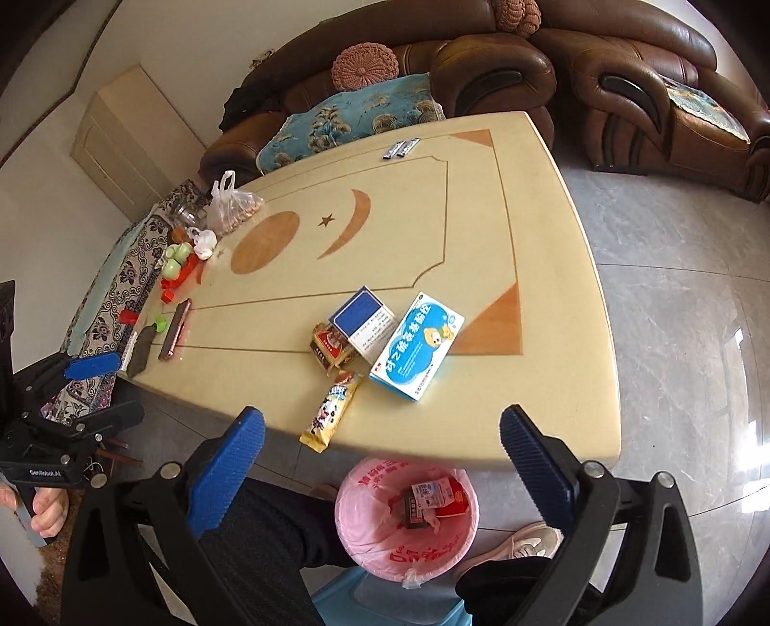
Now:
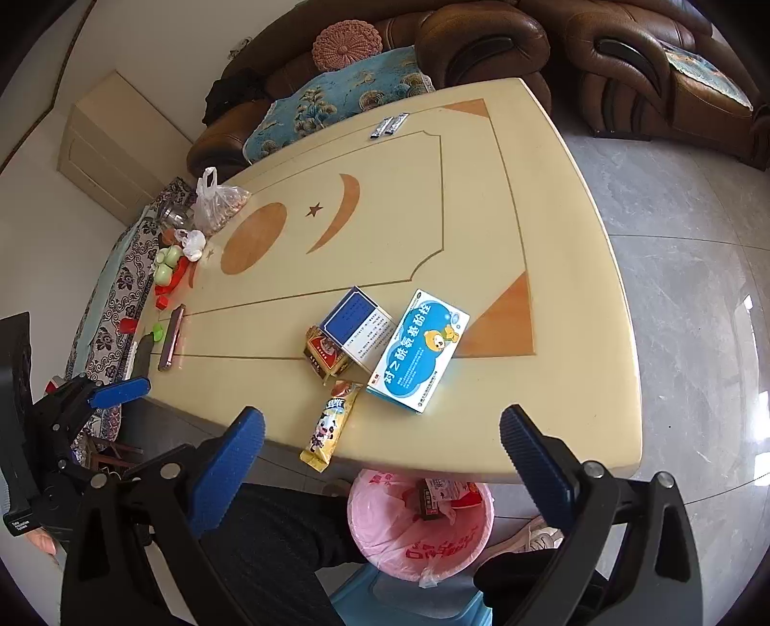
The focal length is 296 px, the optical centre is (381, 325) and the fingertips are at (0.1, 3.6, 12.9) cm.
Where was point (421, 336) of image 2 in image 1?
[421, 333]
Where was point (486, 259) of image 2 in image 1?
[482, 271]
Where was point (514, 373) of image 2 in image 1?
[503, 371]
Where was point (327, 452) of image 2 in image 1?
[327, 435]
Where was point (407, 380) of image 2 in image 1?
[406, 369]
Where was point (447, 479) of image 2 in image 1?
[434, 479]
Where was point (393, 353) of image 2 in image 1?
[395, 345]
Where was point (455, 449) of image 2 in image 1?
[447, 437]
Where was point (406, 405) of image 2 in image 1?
[404, 393]
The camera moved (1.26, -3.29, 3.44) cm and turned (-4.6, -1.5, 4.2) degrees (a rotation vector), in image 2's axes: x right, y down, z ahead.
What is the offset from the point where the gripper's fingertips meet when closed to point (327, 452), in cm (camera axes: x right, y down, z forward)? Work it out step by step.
Match in image 1: (327, 435)
Lens distortion: too large to triangulate
Depth ≈ 29.0 cm
Right of the camera ≈ -5.7 cm
Down from the camera ≈ 13.5 cm
From the fingertips = (right, down, depth) - fingertips = (-5.7, 13.5, 29.0) - (0.1, 3.6, 12.9) = (-5.8, 9.9, 16.1) cm
Between the fingers? no
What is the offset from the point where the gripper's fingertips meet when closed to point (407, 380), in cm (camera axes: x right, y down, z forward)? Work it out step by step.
Match in image 1: (406, 369)
Lens distortion: small
Corrected for the turn = (406, 369) rotated by (4.6, 1.5, -4.2) degrees = (416, 343)
Disparity in y = 343 - 380 = -37 px
Pixels from centre = 343 - 325 = 18 px
Depth = (focal length · move down - pixels from centre · move ahead) / disparity = (296 · (-3.29) - 18 · 3.44) / (-37) = (-973.84 - 61.92) / (-37) = -1035.76 / (-37) = 28.0 cm
Right of the camera = (x - centre x) · depth / focal length = (407 - 381) · 28.0 / 296 = 2.5 cm
Down from the camera = (y - centre y) · depth / focal length = (380 - 325) · 28.0 / 296 = 5.2 cm
From the fingertips = (right, down, depth) - fingertips = (2.5, 5.2, 28.0) - (0.1, 3.6, 12.9) = (2.4, 1.6, 15.1) cm
Between the fingers? no
